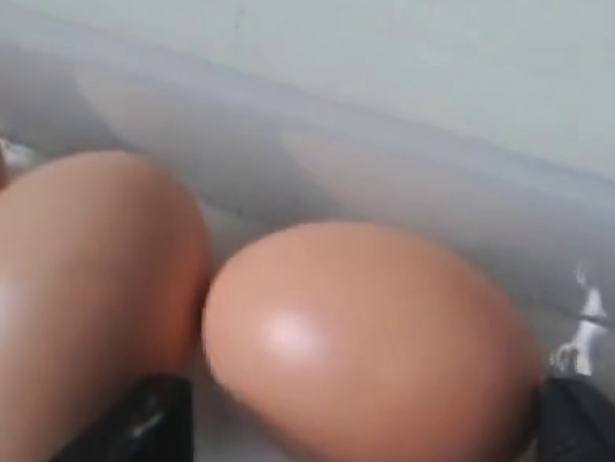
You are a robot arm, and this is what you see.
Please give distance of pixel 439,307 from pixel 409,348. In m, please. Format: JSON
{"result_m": 0.008}

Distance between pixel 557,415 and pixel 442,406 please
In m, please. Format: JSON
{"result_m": 0.016}

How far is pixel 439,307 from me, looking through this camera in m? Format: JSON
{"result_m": 0.116}

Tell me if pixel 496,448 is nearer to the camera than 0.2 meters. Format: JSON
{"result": true}

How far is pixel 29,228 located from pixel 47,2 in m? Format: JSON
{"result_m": 0.084}

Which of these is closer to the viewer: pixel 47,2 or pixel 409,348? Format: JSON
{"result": "pixel 409,348"}

